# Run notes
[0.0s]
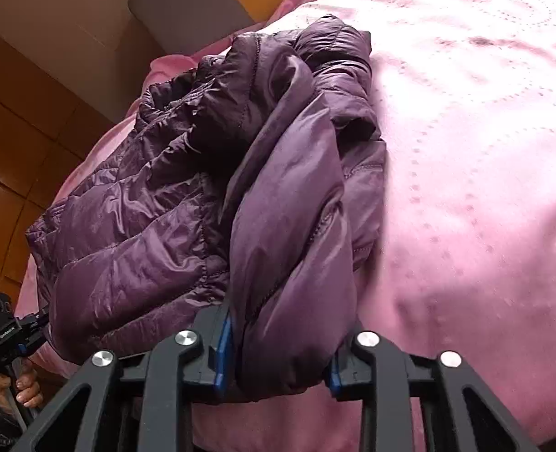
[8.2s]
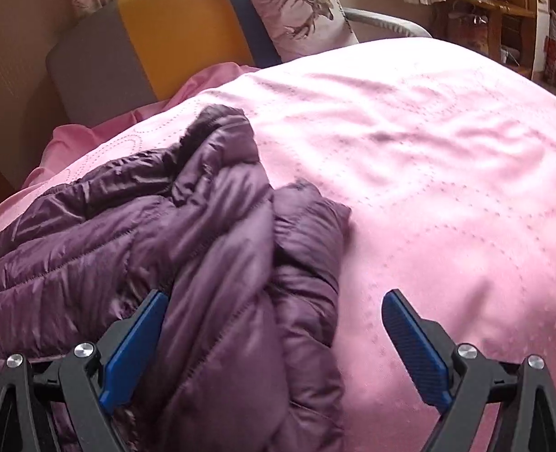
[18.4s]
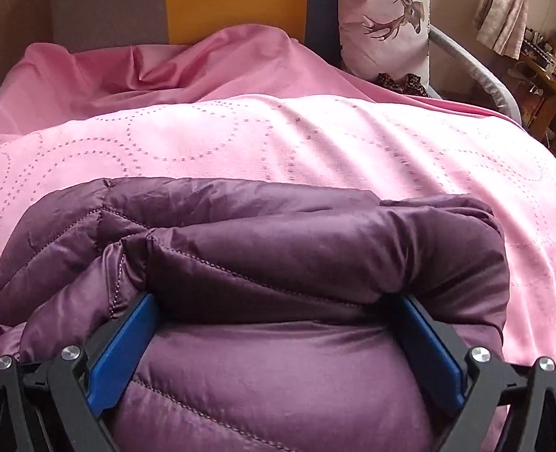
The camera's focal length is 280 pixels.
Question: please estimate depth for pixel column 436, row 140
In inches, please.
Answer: ~8.2 in

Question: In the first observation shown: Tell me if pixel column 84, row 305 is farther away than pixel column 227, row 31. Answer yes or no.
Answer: No

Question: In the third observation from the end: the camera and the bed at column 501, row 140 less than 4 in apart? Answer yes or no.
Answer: No

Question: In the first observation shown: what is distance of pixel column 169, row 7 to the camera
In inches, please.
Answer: ~29.8 in

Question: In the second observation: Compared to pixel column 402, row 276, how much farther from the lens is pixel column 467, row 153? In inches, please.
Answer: ~2.0 in

